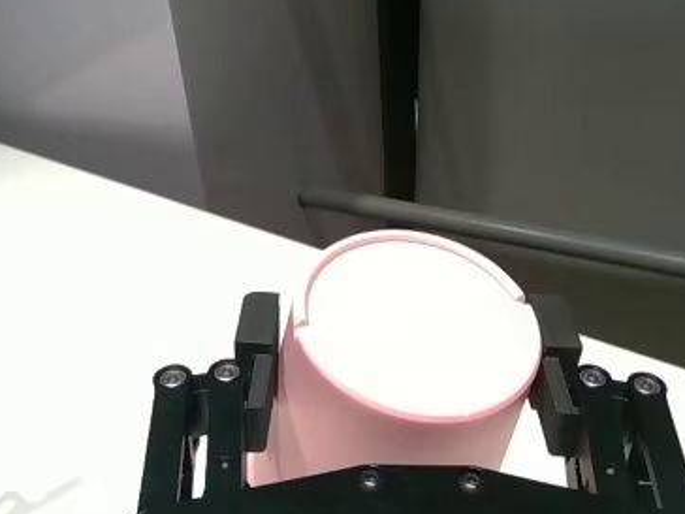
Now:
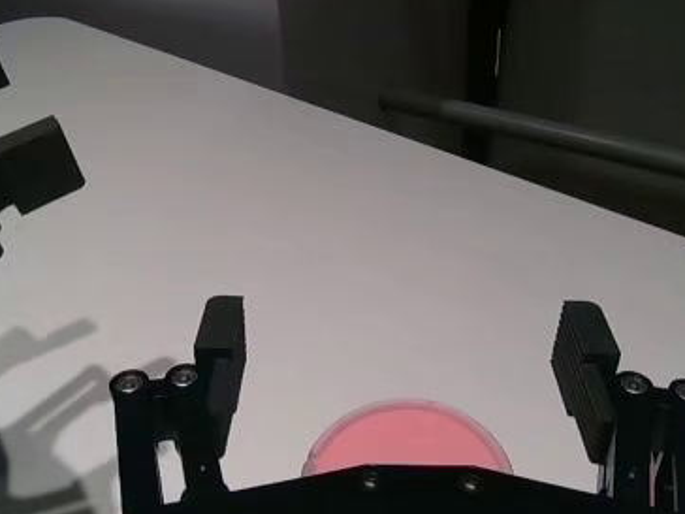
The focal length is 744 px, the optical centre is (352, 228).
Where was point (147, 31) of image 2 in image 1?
[71, 148]
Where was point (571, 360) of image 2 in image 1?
on the gripper
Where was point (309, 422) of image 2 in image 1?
out of view
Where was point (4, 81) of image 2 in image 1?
out of view
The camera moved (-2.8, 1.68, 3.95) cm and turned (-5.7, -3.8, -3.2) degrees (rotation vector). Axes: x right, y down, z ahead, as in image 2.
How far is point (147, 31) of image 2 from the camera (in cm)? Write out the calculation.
Same point in image 1: (71, 148)
Lens distortion: small
With the camera's turn undone = (71, 148) rotated by (5.7, 3.8, 3.2) degrees = (129, 61)
Disparity in y = 61 - 31 = 30 px
Pixels from centre = 61 - 228 = -167 px
Depth = (focal length * move down - pixels from centre * move ahead) / disparity = (744 * 1.68 - (-167) * 3.95) / 30 = (1249.92 - (-659.65)) / 30 = 1909.57 / 30 = 63.7 cm
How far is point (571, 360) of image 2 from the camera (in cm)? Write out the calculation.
Same point in image 1: it moves with the camera, so can't triangulate
Estimated depth: about 16.9 cm
